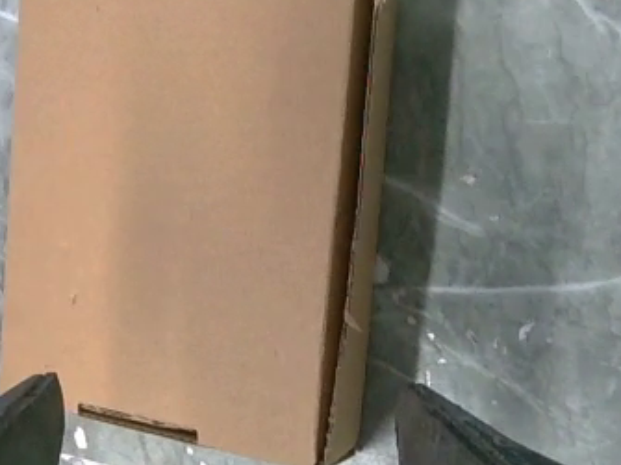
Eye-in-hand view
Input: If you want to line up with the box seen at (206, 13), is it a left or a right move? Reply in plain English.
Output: Going by the photo, left.
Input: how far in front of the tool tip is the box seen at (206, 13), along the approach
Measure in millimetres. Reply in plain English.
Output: 127 mm ahead.
